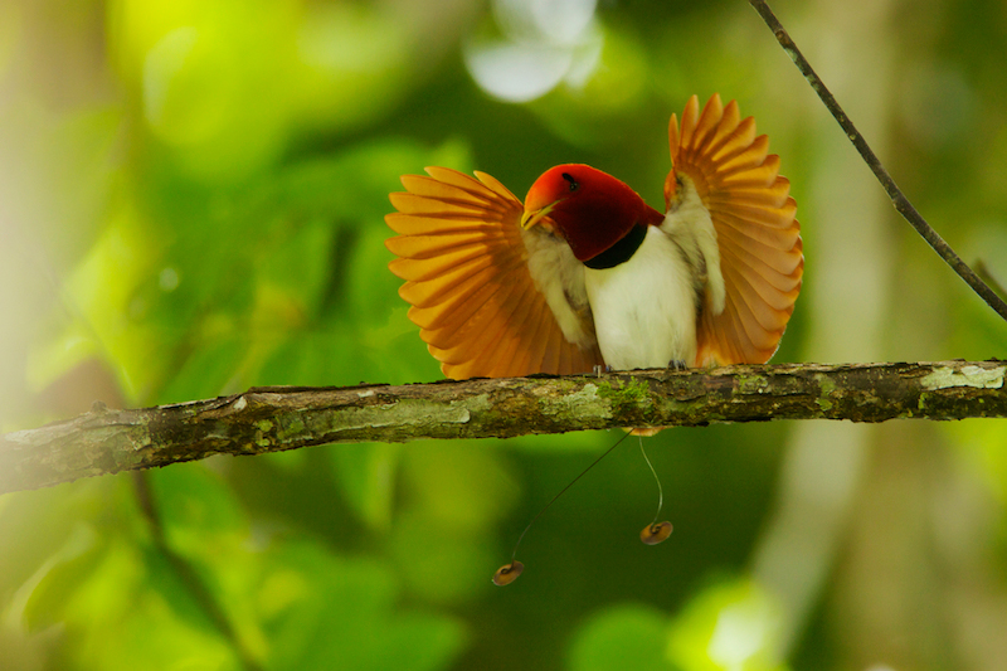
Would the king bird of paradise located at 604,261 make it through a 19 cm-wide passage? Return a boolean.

True

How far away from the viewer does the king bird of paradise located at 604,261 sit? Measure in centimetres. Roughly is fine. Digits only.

37

